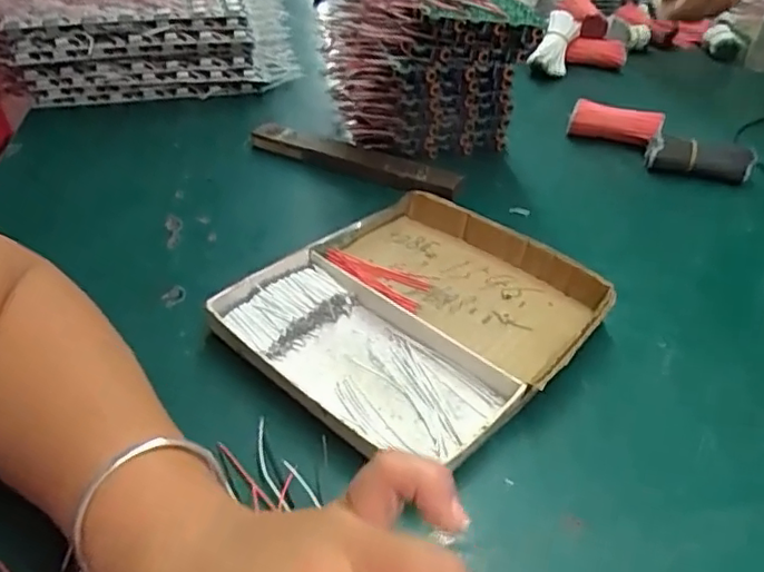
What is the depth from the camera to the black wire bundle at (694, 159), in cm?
63.2
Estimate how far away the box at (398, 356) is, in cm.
44.2
